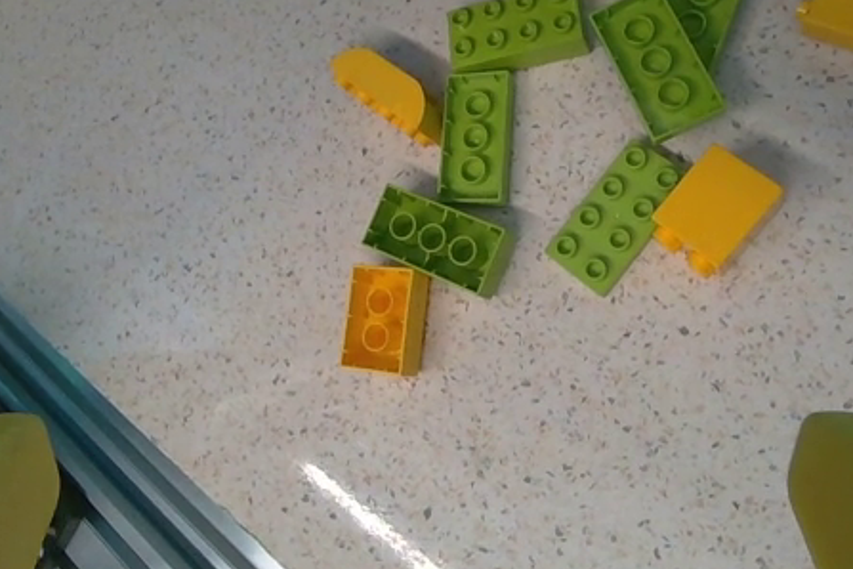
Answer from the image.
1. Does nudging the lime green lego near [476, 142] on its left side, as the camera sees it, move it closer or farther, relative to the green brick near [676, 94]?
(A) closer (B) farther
A
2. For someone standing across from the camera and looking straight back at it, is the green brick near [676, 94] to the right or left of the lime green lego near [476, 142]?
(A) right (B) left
B
